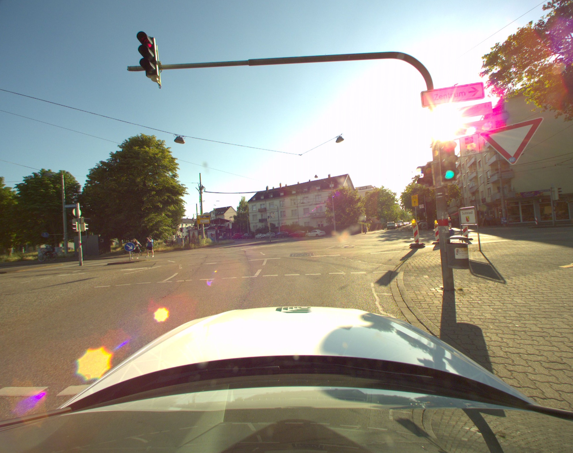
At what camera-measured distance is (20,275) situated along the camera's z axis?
12433 millimetres

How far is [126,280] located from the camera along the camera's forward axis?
7.94m

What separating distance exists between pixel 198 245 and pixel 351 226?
1065 inches

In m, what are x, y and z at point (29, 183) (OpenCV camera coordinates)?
(-38.46, -6.11, 31.62)

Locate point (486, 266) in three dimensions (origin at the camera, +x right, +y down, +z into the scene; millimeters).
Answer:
(5569, 1159, 6100)

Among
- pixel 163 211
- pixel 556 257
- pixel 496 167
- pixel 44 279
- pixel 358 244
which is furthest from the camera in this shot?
pixel 496 167

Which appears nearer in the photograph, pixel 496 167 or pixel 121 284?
pixel 121 284

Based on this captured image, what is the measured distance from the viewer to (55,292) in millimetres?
6791

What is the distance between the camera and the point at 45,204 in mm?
32427

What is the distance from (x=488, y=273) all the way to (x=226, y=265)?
29.4ft

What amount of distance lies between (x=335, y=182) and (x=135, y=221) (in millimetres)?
52932

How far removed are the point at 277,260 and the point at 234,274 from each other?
114 inches

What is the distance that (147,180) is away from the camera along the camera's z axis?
26.7m

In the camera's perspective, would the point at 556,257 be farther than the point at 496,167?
No

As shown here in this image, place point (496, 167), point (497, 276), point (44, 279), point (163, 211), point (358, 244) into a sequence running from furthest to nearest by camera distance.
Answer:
point (496, 167), point (163, 211), point (358, 244), point (44, 279), point (497, 276)

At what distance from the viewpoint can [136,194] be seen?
91.4 ft

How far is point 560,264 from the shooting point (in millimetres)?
5574

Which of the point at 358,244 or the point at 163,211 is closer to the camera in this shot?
the point at 358,244

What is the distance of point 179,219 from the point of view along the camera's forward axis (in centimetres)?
3569

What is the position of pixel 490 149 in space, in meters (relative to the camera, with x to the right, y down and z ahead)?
(3.84, -1.44, 4.11)

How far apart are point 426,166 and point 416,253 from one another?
637 centimetres

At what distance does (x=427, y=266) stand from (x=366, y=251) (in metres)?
5.13

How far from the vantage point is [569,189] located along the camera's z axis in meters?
27.0
